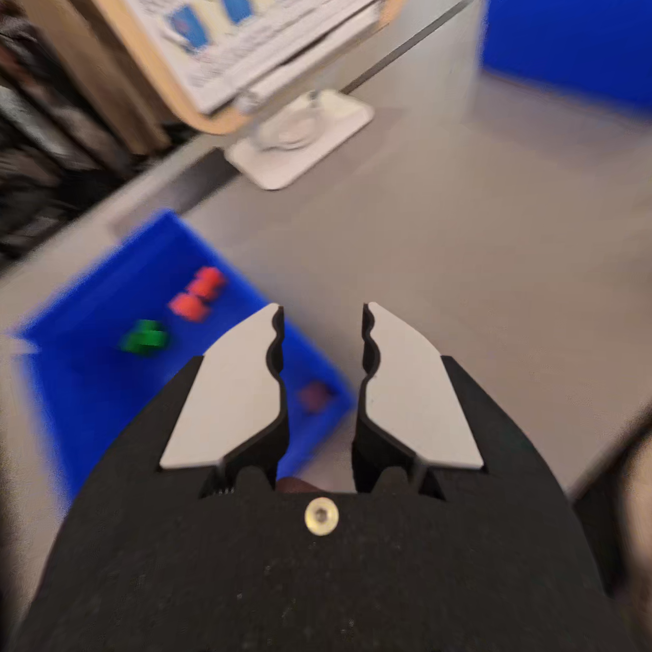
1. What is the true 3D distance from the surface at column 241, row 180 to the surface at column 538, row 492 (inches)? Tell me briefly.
roughly 20.9 in
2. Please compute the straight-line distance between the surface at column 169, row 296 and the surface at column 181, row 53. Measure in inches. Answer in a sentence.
They're about 10.4 in apart.
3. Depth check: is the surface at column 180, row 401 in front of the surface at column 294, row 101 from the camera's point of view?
Yes
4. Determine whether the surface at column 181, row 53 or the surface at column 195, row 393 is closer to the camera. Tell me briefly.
the surface at column 195, row 393
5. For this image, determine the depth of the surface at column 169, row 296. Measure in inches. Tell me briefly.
14.7 in, roughly.
